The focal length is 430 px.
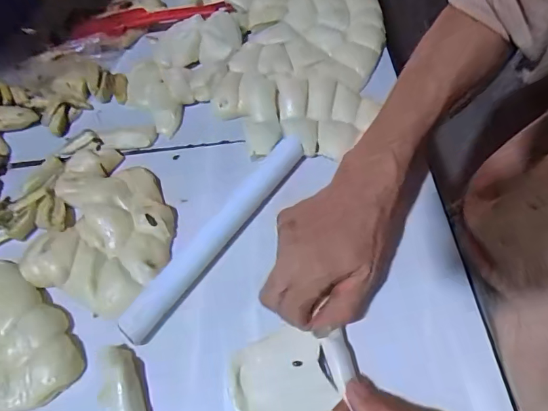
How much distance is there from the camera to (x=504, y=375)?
0.325 m

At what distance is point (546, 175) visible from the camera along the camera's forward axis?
278 mm

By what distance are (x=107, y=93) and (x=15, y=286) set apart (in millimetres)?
228

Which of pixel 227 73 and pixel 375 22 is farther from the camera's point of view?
pixel 375 22

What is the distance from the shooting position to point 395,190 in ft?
1.063

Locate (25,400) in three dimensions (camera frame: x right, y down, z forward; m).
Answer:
(-0.187, 0.147, 0.321)

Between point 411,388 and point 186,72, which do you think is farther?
point 186,72

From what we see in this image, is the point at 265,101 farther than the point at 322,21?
No

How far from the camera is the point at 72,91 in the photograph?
0.480 meters

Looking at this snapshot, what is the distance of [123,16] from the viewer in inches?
21.01

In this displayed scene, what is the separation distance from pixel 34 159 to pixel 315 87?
1.015 feet

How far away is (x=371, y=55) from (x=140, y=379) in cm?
41.4

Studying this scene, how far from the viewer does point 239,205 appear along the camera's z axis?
0.406 m

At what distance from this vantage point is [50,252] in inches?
14.46

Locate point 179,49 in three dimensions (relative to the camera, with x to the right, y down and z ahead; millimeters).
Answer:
(-112, -185, 503)

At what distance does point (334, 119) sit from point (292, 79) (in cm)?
6.6

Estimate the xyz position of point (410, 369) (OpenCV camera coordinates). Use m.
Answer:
(0.112, 0.134, 0.349)

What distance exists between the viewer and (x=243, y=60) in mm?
488

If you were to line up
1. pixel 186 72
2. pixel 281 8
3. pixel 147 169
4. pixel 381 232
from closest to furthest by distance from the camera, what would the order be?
pixel 381 232
pixel 147 169
pixel 186 72
pixel 281 8

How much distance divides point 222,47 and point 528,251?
0.388 metres

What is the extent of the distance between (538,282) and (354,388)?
144 millimetres

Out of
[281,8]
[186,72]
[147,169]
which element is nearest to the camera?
[147,169]

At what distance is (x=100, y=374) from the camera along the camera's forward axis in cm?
32.7
